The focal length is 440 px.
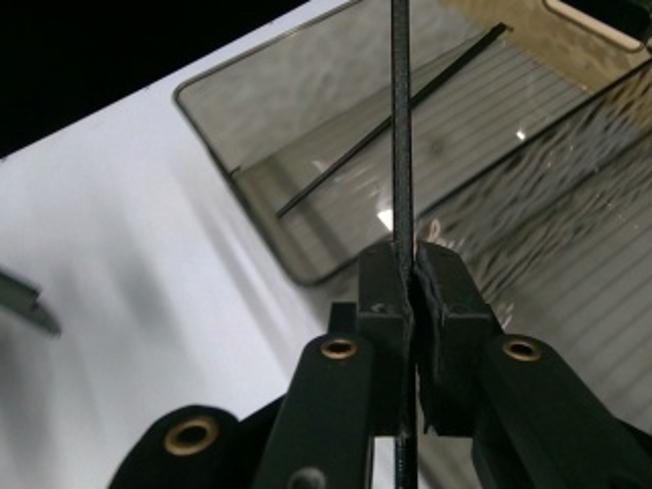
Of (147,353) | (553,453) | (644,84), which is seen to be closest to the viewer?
(553,453)

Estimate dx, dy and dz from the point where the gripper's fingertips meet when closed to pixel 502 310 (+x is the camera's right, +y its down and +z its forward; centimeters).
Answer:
(7.6, 2.7, 11.8)

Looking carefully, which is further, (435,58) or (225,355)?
(435,58)

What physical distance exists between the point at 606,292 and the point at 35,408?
12.61 inches

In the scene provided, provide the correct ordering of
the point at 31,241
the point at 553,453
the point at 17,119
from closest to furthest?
the point at 553,453 < the point at 31,241 < the point at 17,119

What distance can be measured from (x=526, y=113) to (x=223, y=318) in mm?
243

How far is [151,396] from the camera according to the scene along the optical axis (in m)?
0.248

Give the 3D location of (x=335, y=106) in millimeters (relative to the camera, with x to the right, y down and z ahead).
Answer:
(7, -101, 326)

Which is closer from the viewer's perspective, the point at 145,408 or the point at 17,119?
the point at 145,408

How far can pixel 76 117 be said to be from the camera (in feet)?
1.511

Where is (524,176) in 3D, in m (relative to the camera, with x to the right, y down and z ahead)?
(0.098, -0.034, 0.210)

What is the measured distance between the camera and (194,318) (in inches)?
10.54

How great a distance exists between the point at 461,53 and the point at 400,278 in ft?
1.021

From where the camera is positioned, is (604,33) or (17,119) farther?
(17,119)

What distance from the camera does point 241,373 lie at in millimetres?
243

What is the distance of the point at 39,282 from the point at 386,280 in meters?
0.299

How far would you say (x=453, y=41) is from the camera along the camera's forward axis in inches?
13.41

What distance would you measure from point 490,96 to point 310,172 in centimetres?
14.1

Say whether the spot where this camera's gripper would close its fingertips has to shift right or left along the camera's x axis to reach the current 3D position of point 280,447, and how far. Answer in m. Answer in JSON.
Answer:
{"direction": "left", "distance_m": 0.023}

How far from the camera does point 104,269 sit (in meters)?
0.301

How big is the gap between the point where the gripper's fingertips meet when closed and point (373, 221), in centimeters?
16.8

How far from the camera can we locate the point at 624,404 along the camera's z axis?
0.195m

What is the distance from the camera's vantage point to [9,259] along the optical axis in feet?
1.058

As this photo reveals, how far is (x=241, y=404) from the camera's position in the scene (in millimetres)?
235

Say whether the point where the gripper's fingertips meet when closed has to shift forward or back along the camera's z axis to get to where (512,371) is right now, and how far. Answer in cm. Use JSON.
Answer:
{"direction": "back", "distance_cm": 5.0}

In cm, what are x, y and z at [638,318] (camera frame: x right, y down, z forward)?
(15.9, 3.8, 21.2)

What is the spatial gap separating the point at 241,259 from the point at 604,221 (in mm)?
218
